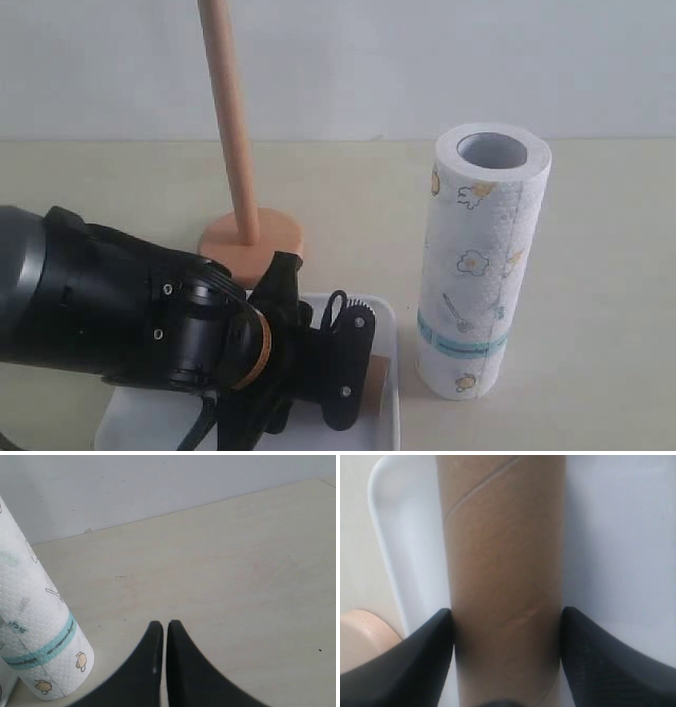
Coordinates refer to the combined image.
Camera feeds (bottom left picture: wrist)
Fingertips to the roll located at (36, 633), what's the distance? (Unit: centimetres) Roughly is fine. approx. 19 centimetres
